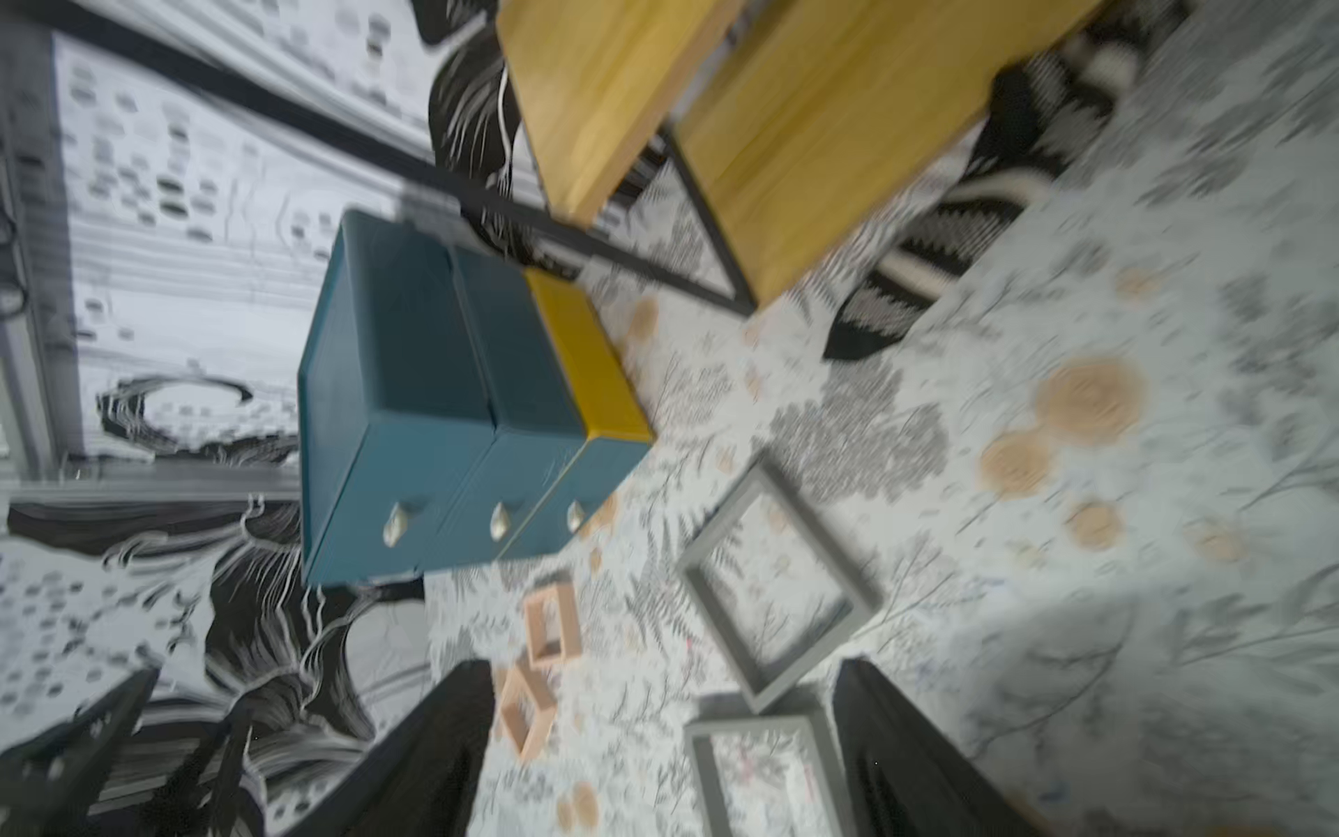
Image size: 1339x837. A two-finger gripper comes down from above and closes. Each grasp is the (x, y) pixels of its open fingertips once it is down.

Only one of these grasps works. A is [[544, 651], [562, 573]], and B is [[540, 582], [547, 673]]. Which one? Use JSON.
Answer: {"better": "B", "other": "finger_hits_object"}

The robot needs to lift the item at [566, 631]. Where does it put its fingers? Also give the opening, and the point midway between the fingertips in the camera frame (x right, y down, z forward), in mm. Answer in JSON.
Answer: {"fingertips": [[545, 585], [577, 665]], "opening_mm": 90, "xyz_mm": [-108, 200, 491]}

